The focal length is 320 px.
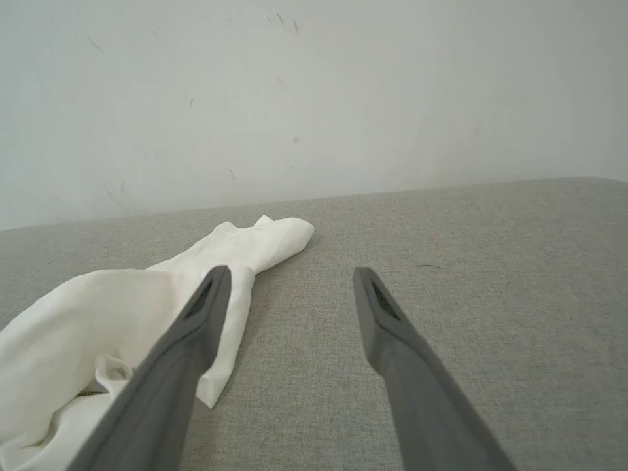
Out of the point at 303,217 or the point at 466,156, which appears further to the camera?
the point at 466,156

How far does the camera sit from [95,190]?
612 millimetres

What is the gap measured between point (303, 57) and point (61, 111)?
42.3cm

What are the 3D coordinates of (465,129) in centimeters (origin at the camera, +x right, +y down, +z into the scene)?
(22.5, -15.8, 49.2)

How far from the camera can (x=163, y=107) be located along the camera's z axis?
19.71 inches

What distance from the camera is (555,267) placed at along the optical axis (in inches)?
11.03

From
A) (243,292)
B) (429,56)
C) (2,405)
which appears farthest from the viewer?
(429,56)

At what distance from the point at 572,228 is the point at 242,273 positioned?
12.65 inches

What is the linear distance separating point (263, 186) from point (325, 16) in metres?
0.278

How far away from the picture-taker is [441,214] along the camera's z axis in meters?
0.369

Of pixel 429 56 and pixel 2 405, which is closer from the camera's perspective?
pixel 2 405

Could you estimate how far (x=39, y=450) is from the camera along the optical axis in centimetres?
15.8

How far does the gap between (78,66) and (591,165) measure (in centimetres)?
80.9

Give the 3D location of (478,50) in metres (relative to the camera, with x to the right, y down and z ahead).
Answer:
(0.214, -0.241, 0.426)

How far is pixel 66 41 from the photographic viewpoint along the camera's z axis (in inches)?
17.54

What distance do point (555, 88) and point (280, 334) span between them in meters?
0.492

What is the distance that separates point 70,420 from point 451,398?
8.11 inches

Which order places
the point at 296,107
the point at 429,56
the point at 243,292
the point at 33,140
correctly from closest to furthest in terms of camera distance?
the point at 243,292 < the point at 429,56 < the point at 296,107 < the point at 33,140

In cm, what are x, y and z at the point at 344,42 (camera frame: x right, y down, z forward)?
(4.0, -25.7, 43.0)

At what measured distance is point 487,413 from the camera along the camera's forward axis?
0.191 metres

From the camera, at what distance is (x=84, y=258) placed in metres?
0.374

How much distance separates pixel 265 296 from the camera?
0.282 metres
